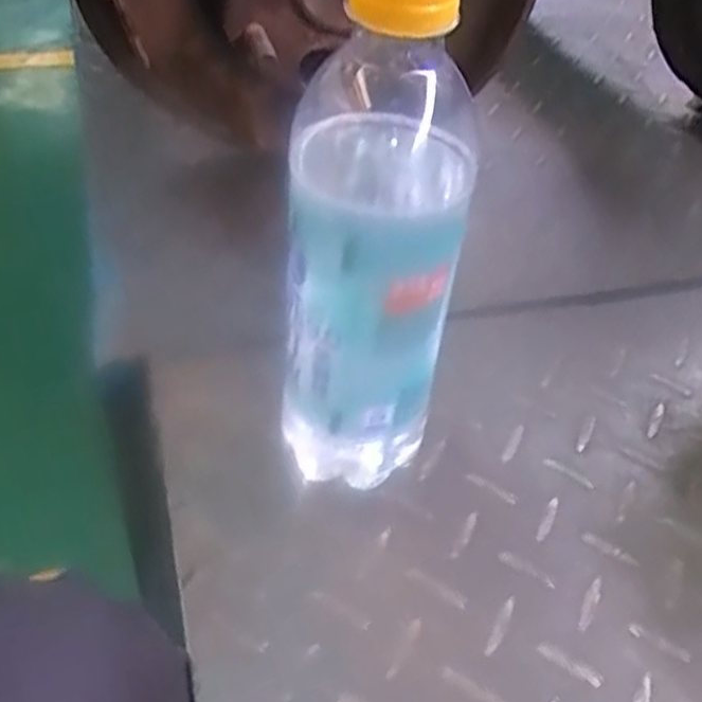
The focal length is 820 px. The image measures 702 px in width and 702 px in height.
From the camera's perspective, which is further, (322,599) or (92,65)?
(92,65)

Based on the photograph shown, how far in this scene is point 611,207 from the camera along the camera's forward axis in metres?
0.536

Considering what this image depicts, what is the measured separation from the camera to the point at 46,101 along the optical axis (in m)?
2.199

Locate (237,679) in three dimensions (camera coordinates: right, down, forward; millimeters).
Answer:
(-39, 113, 286)

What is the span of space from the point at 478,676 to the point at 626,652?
0.059 metres

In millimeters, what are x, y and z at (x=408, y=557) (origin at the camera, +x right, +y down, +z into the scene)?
(23, 82, 325)

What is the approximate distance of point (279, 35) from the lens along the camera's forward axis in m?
0.442

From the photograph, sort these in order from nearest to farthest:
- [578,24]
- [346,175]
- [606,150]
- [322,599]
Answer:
[346,175], [322,599], [606,150], [578,24]

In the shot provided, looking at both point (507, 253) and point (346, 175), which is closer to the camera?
point (346, 175)

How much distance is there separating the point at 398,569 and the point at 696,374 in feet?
0.658

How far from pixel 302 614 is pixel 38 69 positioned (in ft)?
6.812

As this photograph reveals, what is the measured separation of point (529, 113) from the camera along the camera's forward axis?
634 mm

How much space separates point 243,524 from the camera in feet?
1.080

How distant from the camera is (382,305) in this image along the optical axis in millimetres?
268

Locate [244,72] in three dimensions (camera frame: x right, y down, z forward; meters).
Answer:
(-0.059, -0.155, 0.454)

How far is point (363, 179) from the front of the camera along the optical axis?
0.928 ft

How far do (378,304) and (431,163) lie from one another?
0.171 ft

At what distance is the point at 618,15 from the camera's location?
783mm

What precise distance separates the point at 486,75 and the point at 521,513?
0.971 ft

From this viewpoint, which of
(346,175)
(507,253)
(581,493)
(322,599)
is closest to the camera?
(346,175)

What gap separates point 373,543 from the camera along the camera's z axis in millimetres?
327
